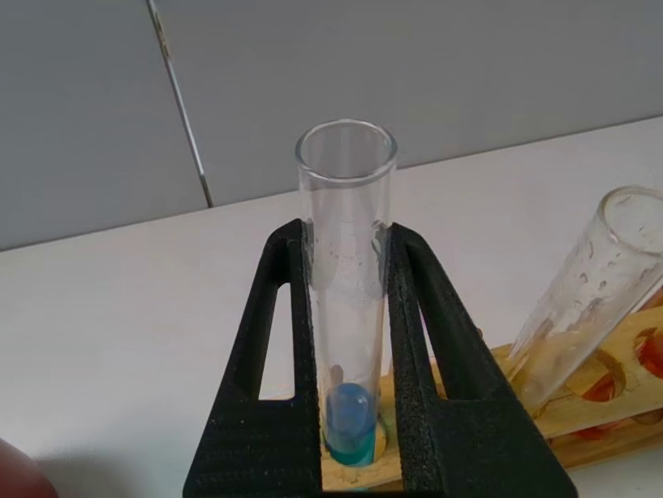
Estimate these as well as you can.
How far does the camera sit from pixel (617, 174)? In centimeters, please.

38.2 centimeters

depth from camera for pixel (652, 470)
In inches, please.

10.3 inches

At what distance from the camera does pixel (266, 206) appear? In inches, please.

14.7 inches

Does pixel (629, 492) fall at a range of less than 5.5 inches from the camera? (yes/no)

No

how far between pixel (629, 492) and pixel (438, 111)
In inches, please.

9.5 inches

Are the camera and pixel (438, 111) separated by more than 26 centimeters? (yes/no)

Yes

